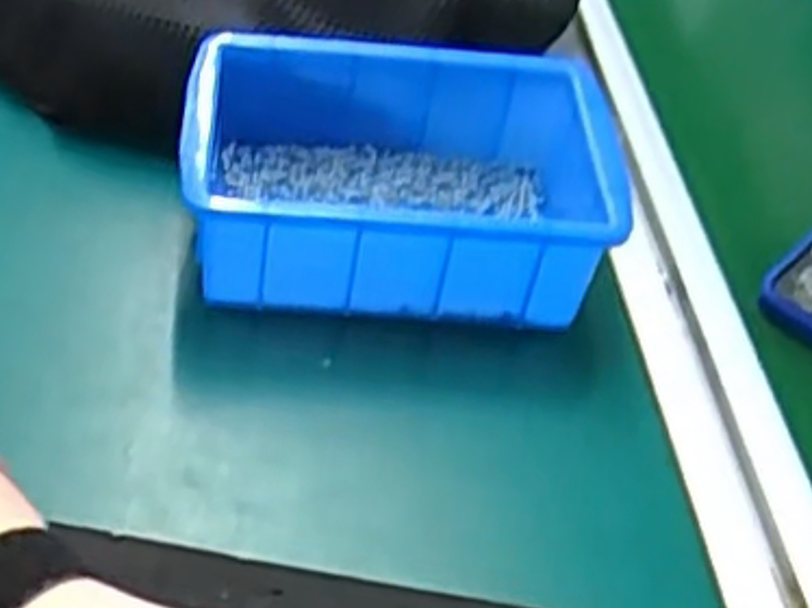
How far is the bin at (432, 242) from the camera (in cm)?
44.4
